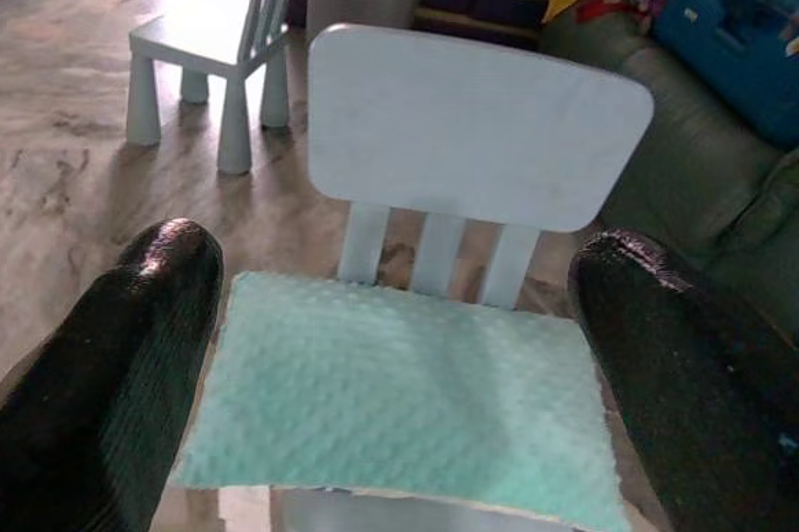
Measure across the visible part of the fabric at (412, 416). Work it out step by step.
Physical span ~ 20.8 cm
Opposite edges: (403, 493), (426, 297)
Span in pixels = sqrt((426 - 403)**2 + (493 - 297)**2) = 197 px
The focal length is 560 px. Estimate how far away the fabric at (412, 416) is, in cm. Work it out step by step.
Distance from the camera = focal length * physical span / span in pixels = 560 * 20.8 / 197 = 59.1 cm
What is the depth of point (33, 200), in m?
1.152
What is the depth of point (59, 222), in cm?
111.9
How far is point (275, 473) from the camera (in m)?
0.504
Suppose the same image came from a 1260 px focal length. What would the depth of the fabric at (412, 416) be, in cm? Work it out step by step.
Distance from the camera = focal length * physical span / span in pixels = 1260 * 20.8 / 197 = 133.0 cm
